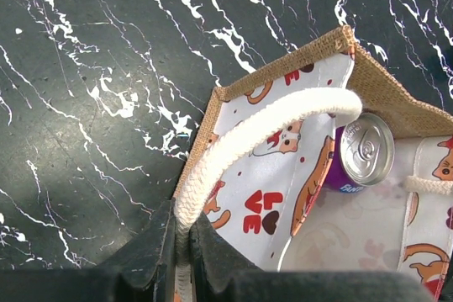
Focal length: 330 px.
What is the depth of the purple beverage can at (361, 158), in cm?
23.9
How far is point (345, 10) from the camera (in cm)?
38.7
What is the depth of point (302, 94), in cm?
11.8
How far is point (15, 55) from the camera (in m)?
0.26
